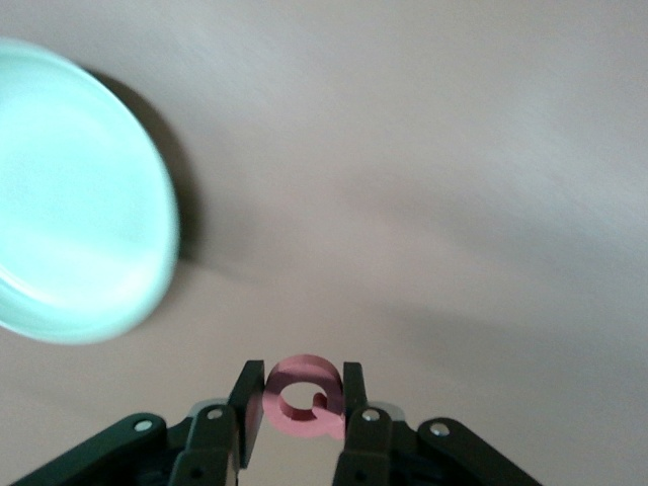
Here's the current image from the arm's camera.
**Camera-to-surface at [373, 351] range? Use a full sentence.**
The surface at [373, 351] has a depth from the camera of 11.7 inches.

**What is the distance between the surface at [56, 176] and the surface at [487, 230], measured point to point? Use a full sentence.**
The segment joining the surface at [56, 176] and the surface at [487, 230] has a length of 11.9 inches.

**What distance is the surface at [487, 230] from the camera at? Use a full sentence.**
Along the camera's viewing axis, the surface at [487, 230] is 10.4 inches out.

